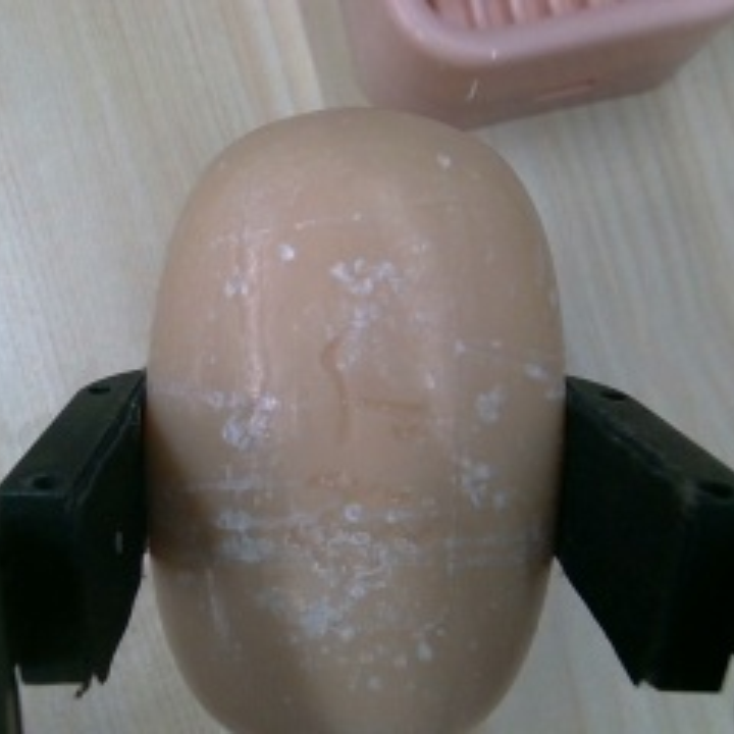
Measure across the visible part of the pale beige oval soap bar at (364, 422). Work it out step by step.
True span ≈ 4.8 cm
Opposite edges: (148, 422), (561, 422)
Apparent span = 561 − 148 = 413 px
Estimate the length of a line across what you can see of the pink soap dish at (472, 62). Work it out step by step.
True span ≈ 7.5 cm
Opposite edges: (356, 64), (683, 64)
Apparent span = 683 − 356 = 327 px
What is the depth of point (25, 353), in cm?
16.3
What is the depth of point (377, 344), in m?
0.07
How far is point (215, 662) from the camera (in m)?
0.08
